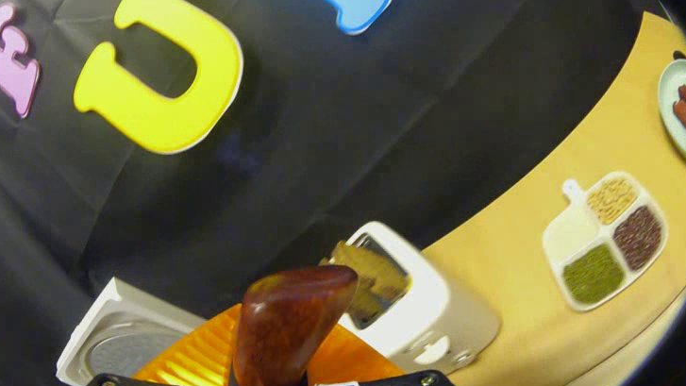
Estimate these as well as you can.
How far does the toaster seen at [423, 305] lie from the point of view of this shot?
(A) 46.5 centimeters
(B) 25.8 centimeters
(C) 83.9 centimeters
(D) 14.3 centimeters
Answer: B
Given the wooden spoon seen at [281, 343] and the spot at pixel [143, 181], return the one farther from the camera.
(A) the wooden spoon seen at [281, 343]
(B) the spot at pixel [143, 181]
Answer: B
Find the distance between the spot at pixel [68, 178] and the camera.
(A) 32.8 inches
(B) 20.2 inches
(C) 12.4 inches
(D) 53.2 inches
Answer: B
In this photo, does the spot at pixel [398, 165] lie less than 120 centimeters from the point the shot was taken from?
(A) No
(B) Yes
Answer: B
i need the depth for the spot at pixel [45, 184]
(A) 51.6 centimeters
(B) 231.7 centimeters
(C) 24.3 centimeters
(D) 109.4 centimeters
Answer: A
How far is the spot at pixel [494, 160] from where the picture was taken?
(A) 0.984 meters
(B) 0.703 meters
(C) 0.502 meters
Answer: C
